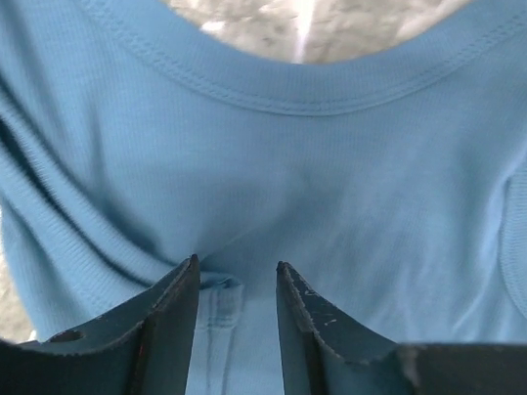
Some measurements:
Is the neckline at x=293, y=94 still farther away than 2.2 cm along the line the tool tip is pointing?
yep
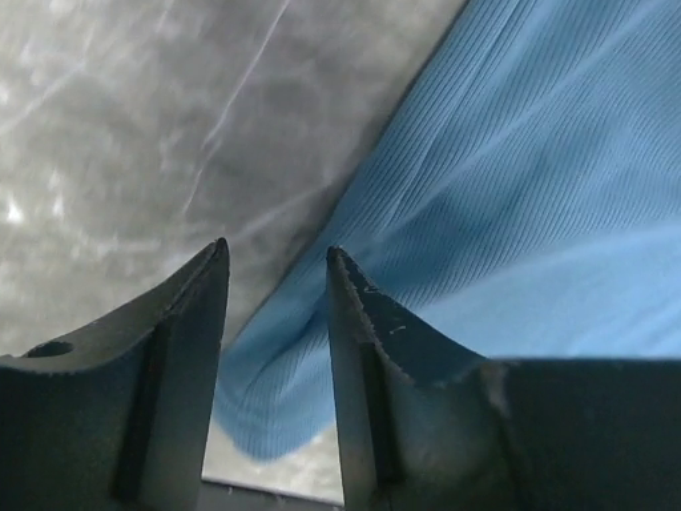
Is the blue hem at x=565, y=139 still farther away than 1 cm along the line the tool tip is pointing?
yep
